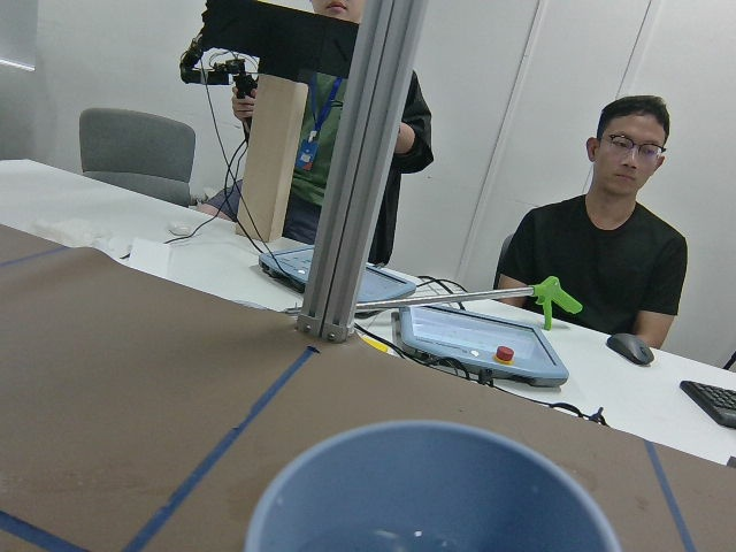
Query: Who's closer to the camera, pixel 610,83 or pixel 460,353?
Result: pixel 460,353
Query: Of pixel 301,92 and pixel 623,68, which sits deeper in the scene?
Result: pixel 623,68
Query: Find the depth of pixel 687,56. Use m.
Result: ~2.20 metres
